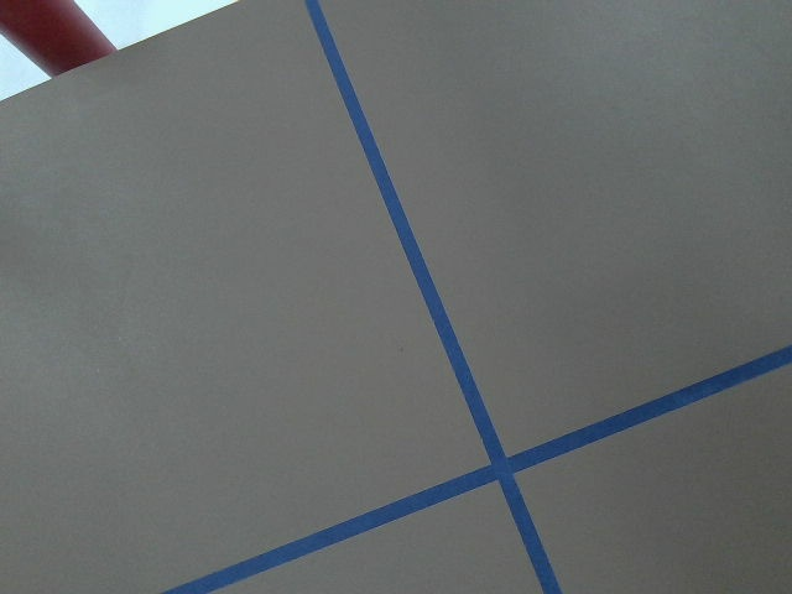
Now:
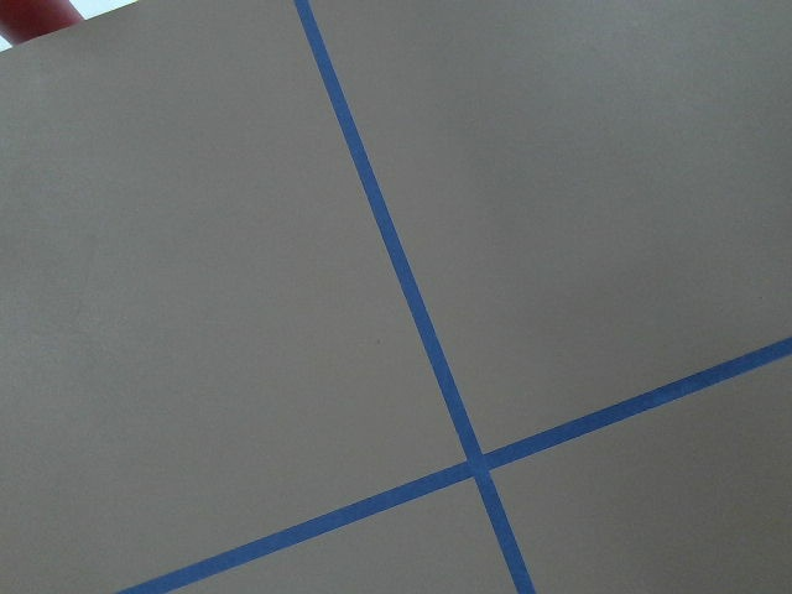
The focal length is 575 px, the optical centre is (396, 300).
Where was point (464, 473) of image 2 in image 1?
[489, 476]
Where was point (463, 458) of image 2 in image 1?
[487, 461]
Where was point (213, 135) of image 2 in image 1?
[240, 155]
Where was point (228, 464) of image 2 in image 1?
[261, 470]
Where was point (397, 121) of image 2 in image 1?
[416, 136]
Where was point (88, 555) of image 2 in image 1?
[131, 558]
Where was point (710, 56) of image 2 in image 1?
[723, 60]
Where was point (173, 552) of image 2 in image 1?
[211, 555]
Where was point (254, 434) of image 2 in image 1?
[285, 441]
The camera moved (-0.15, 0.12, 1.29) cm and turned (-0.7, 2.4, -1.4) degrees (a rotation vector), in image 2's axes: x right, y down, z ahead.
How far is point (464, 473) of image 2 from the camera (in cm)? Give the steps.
In image 1: (489, 476)
Lens distortion: small
Corrected for the turn = (489, 476) rotated by (0.7, -2.4, 1.4) degrees = (460, 469)
Disparity in x = 460 − 464 = -4 px, too small to triangulate
Estimated depth ≈ 35.6 cm
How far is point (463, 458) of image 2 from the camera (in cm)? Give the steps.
In image 1: (487, 461)
Lens distortion: small
Corrected for the turn = (487, 461) rotated by (0.7, -2.4, 1.4) degrees = (458, 454)
Disparity in x = 458 − 463 = -5 px, too small to triangulate
Estimated depth ≈ 35.8 cm
